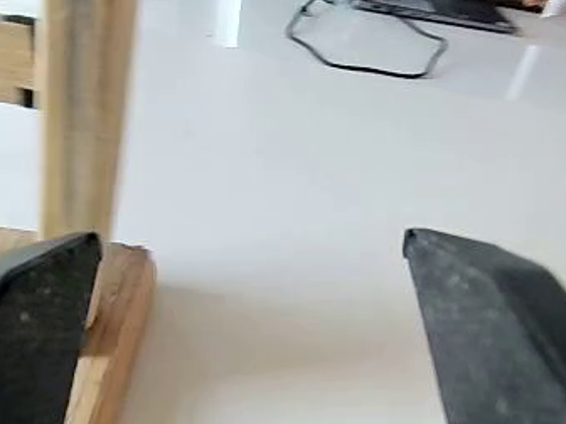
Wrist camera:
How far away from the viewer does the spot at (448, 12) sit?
~72.3 centimetres
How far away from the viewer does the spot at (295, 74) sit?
~48.9 centimetres
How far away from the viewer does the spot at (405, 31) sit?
~64.0 centimetres
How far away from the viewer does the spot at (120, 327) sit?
~20.3 centimetres
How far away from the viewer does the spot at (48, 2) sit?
~12.3 centimetres
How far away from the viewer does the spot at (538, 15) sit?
~83.2 centimetres
